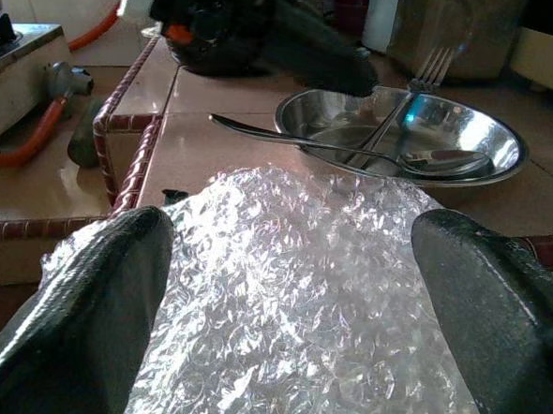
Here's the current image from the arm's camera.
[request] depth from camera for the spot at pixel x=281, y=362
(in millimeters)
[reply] 112
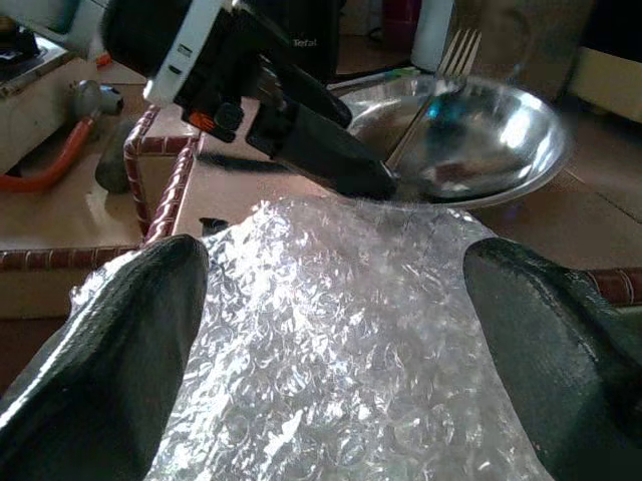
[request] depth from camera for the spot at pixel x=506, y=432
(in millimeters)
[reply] 102
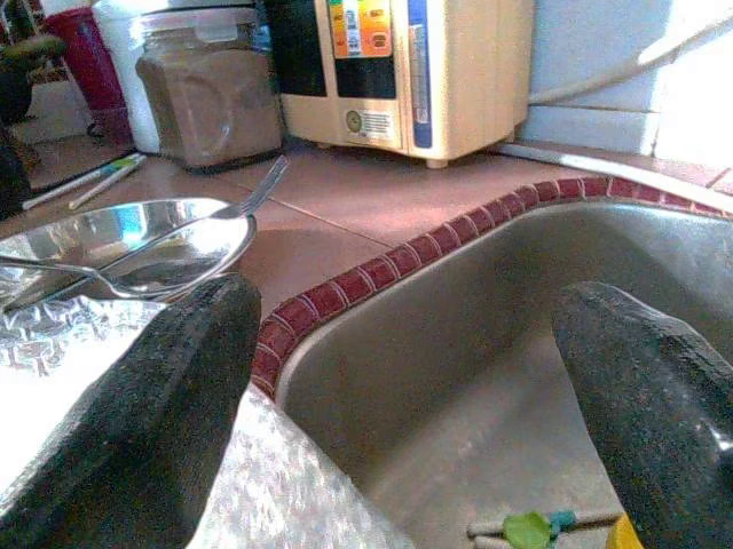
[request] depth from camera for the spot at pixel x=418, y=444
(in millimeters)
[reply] 314
